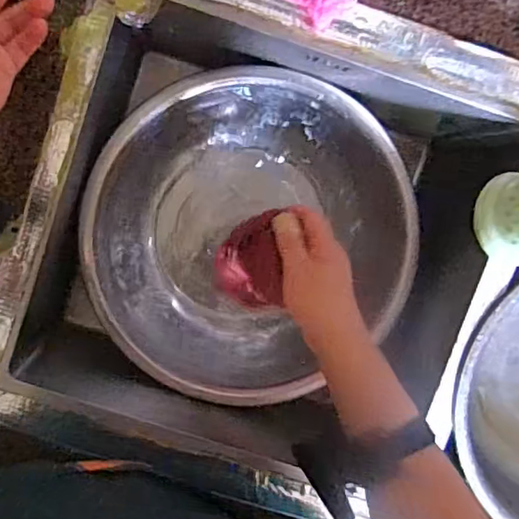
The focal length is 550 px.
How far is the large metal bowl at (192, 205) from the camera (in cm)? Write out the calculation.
Endpoints: (247, 66), (247, 408)
True span ≈ 42.1 cm
Span in the image = 408 − 66 = 342 px
Depth = focal length × true span ÷ span in the image = 550 × 42.1 ÷ 342 = 67.7 cm
